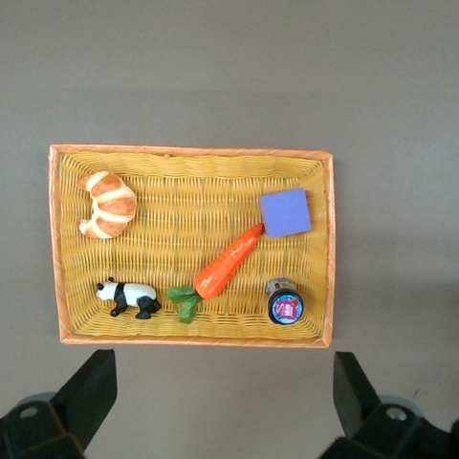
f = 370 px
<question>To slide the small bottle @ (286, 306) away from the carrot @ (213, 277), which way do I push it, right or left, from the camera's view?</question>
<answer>right</answer>
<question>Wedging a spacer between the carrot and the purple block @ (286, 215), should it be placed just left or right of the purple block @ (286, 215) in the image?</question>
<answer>left</answer>
